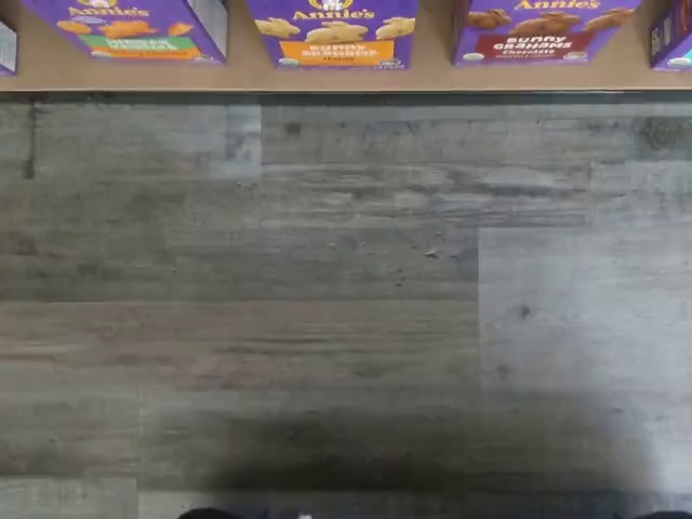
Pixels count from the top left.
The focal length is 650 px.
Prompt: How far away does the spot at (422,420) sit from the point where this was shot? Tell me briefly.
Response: The spot at (422,420) lies at roughly 0.735 m from the camera.

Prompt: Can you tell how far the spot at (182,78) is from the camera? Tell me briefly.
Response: Looking through the camera, the spot at (182,78) is about 0.686 m away.

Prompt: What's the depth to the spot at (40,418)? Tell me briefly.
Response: The spot at (40,418) has a depth from the camera of 0.749 m.

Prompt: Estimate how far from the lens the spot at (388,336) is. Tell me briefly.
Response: The distance from the camera to the spot at (388,336) is 0.739 m.

